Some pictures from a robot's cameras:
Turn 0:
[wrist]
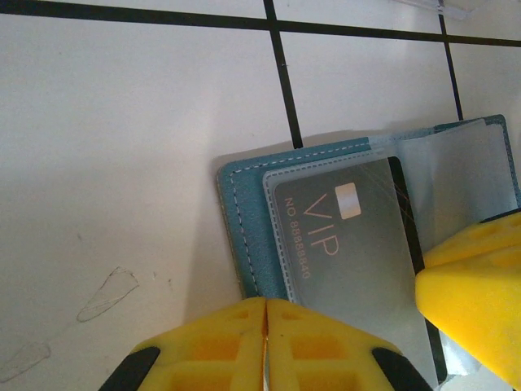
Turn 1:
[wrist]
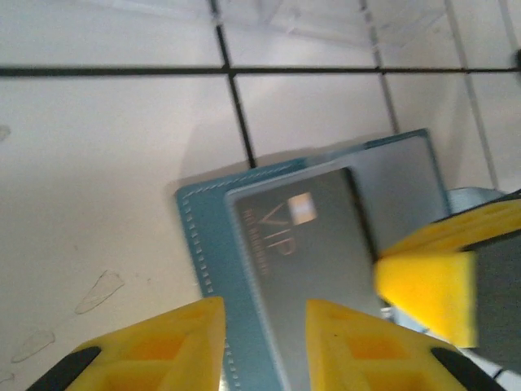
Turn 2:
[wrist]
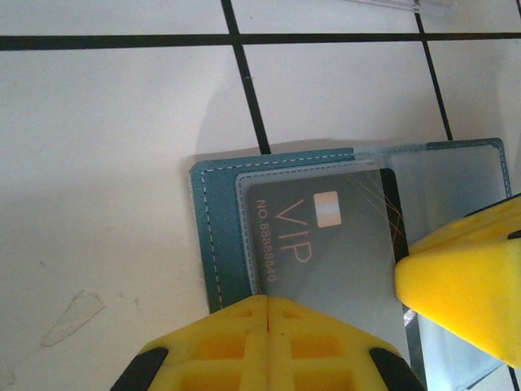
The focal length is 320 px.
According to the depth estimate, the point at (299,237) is 10.1cm from the camera.
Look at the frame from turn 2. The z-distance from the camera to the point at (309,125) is 11.8cm.
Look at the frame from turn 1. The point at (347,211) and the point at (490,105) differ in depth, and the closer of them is the point at (347,211).
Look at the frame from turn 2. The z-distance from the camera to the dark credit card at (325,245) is 10.4cm.
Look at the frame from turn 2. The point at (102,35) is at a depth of 9.0cm.
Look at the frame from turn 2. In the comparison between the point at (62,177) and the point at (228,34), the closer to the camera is the point at (62,177).
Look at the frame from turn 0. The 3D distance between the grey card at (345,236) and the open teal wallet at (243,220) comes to 3.5cm.
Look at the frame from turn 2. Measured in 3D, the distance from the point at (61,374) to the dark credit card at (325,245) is 7.9cm.
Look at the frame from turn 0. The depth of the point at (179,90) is 9.1cm.
